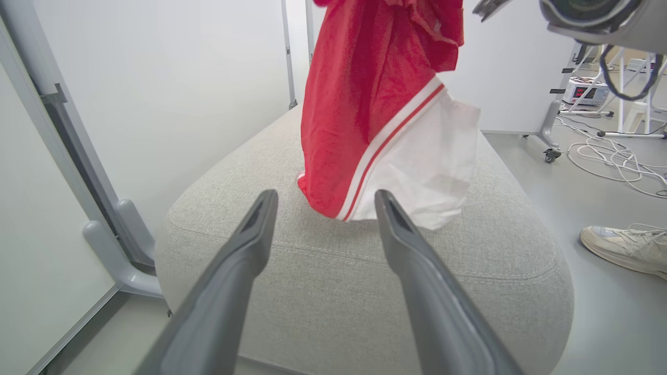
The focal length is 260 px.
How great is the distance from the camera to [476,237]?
277mm

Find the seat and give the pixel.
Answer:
(338,291)

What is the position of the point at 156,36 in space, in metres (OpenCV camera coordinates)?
(-0.436, -0.352, 0.604)

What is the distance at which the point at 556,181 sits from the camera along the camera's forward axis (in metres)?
1.04

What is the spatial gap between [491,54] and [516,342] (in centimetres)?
128.6

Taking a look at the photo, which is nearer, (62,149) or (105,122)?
(62,149)

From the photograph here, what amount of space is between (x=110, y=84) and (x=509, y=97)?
1.52m

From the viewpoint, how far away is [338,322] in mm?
288

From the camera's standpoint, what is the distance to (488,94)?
1.24 m

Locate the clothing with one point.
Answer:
[365,104]

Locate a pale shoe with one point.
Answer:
[625,245]

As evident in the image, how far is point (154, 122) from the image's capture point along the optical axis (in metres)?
0.63

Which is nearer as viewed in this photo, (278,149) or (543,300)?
(543,300)

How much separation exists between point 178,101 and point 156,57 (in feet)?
0.40

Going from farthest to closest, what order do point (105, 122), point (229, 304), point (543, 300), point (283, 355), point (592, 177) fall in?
1. point (592, 177)
2. point (105, 122)
3. point (283, 355)
4. point (543, 300)
5. point (229, 304)

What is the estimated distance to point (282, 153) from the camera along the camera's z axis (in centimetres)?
45.4

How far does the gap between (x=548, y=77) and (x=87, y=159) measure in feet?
5.52

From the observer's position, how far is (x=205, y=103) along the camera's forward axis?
2.606ft

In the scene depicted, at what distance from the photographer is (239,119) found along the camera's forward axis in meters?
0.99

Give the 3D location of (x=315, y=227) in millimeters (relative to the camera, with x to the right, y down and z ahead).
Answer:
(-22, 57, 303)
